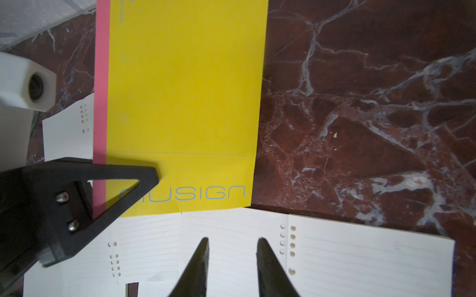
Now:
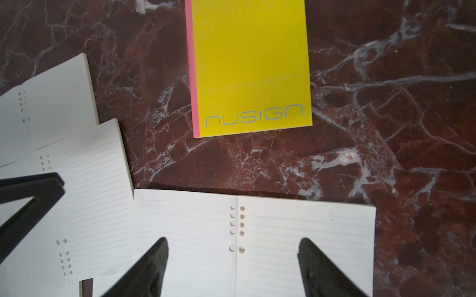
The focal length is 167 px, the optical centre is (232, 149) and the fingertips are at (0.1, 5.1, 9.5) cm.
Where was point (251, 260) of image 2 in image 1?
[303, 284]
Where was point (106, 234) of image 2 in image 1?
[154, 241]
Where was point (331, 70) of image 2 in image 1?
[396, 88]
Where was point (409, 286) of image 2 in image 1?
out of view
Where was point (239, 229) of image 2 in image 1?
[289, 249]
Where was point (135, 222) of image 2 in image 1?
[182, 232]
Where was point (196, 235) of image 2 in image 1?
[243, 251]
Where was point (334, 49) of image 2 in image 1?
[400, 66]
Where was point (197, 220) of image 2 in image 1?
[244, 236]
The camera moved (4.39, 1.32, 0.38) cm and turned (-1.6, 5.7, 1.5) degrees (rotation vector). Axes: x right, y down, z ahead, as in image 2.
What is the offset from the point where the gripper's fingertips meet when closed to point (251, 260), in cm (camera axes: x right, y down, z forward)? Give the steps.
In image 1: (303, 284)
Lens distortion: small
With the camera's turn undone = (303, 284) rotated by (1.6, -5.7, -1.5) degrees = (286, 270)
Disparity in x = 286 - 251 = 35 px
Pixels from centre = 286 - 232 = 54 px
Depth = (focal length * move right - pixels from centre * move ahead) / disparity = (167 * 4.39 - 54 * 0.38) / 35 = (733.13 - 20.52) / 35 = 712.61 / 35 = 20.4 cm
Right of the camera ~ 2.2 cm
Down from the camera ~ 12.8 cm
Offset = (right, down, depth) - fingertips = (2.2, 12.8, 20.4) - (0.1, 5.1, 9.5) = (2.1, 7.7, 10.9) cm
Is that point where the fingertips would close? no
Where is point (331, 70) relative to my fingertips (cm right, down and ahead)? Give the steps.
In image 1: (396, 88)
Lens distortion: small
With the camera's turn undone = (396, 88) rotated by (1.6, -5.7, -1.5) degrees = (366, 84)
Disparity in x = 366 - 331 = 35 px
Pixels from centre = 366 - 232 = 134 px
Depth = (focal length * move right - pixels from centre * move ahead) / disparity = (167 * 4.39 - 134 * 0.38) / 35 = (733.13 - 50.92) / 35 = 682.21 / 35 = 19.5 cm
Right of the camera ~ 11.5 cm
Down from the camera ~ -8.6 cm
Offset = (right, down, depth) - fingertips = (11.5, -8.6, 19.5) - (0.1, 5.1, 9.5) = (11.4, -13.7, 10.0) cm
Is that point where the fingertips would close? no
